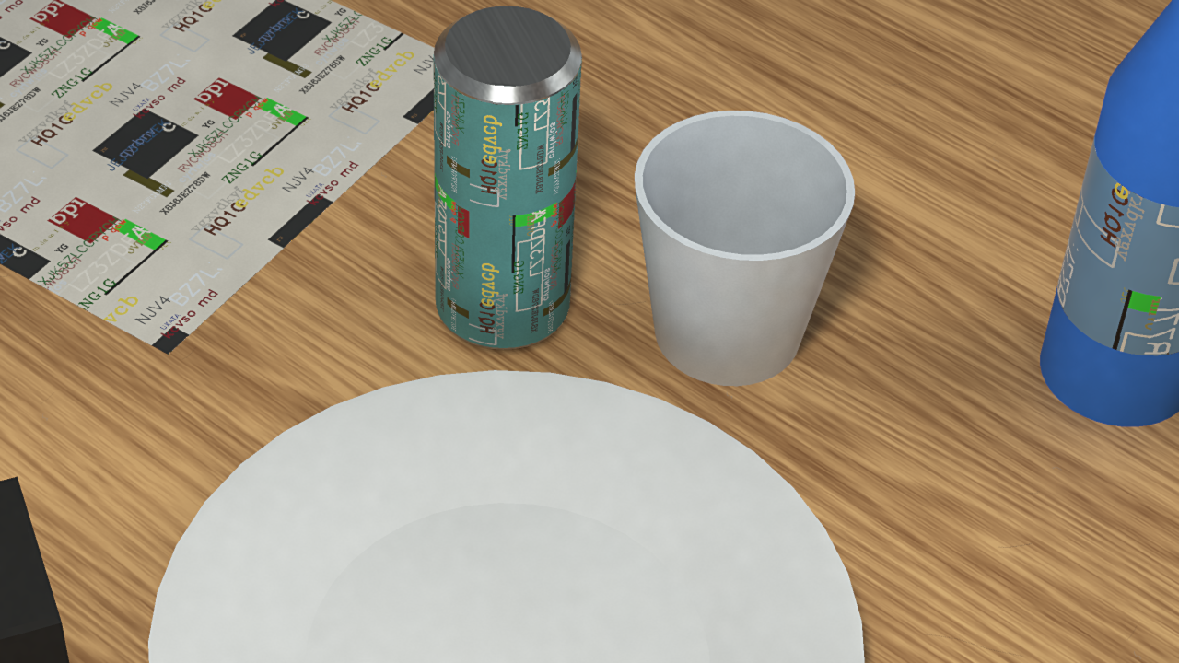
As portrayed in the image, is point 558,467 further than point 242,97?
No

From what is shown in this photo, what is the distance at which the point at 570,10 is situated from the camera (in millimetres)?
1108

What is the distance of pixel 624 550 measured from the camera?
0.889 m

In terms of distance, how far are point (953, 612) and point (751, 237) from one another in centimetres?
17.9

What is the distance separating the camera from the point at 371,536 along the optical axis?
0.888 m

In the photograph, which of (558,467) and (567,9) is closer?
(558,467)

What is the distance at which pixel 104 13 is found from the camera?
43.05 inches

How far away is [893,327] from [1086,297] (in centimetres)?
9.1

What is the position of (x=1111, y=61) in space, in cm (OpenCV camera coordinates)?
(23.2, -12.0, 109.9)

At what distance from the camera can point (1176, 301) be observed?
2.943 feet

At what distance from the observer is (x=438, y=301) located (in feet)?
3.152

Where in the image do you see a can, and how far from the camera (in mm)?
(505,175), 890 mm

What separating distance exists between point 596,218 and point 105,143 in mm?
209

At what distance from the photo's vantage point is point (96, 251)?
38.96 inches

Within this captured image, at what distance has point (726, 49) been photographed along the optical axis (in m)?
1.094

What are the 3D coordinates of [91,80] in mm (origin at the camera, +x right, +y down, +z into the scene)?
(-214, -108, 1062)

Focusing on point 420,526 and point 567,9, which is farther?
point 567,9

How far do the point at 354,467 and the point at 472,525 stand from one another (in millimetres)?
48
